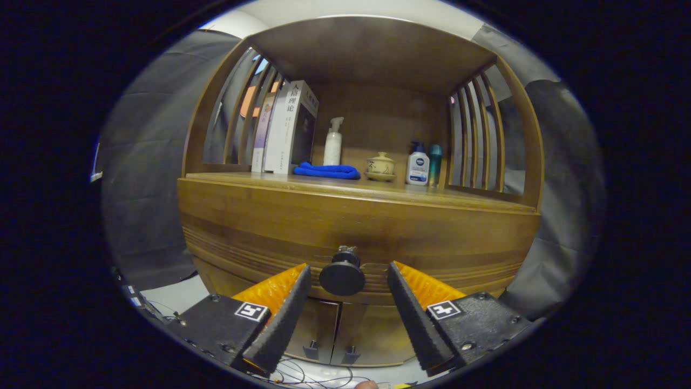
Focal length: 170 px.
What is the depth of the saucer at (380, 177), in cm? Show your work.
True size ≈ 7.1 cm
Edge pixels: (366, 175), (394, 178)
Size in pixels = √((394 − 366)² + (178 − 175)²) = 28 px
Distance = focal length × true size / size in pixels = 170 × 7.1 / 28 = 43.1 cm
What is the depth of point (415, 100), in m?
0.45
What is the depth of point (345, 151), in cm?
49.6
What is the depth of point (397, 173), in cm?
49.5
